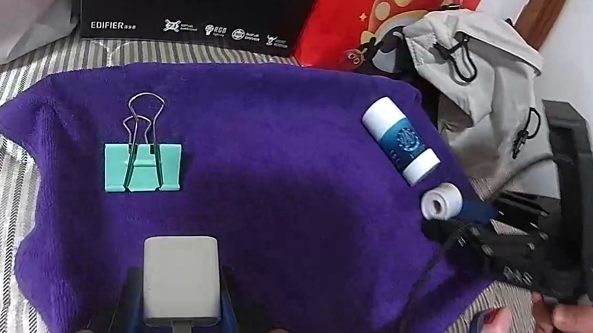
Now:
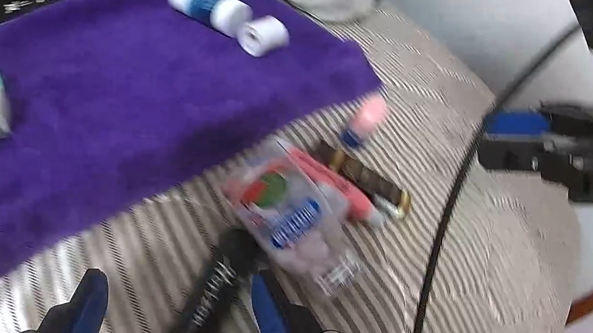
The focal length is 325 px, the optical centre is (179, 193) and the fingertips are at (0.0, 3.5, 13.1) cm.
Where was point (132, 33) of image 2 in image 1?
[319, 140]
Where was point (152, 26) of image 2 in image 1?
[339, 138]
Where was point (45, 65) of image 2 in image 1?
[223, 148]
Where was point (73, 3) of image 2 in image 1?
[271, 73]
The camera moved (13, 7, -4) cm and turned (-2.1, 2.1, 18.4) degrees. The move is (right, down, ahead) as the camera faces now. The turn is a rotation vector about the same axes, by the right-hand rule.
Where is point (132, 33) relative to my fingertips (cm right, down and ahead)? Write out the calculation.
In image 1: (319, 140)
Lens distortion: too large to triangulate
Depth by eye: about 27.4 cm
Right of the camera: about -4.4 cm
Down from the camera: about -14.9 cm
Offset = (right, down, depth) - fingertips = (-4.4, -14.9, 27.4) - (0.0, 3.5, 13.1) = (-4.4, -18.4, 14.3) cm
If I closed now, would that point be between the fingertips? no
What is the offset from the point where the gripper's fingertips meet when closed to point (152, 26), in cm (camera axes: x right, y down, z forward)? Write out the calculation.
In image 1: (339, 138)
Lens distortion: too large to triangulate
Depth by eye: about 28.1 cm
Right of the camera: about -2.7 cm
Down from the camera: about -16.1 cm
Offset = (right, down, depth) - fingertips = (-2.7, -16.1, 28.1) - (0.0, 3.5, 13.1) = (-2.7, -19.6, 15.0) cm
If I closed now, would that point be between the fingertips? no
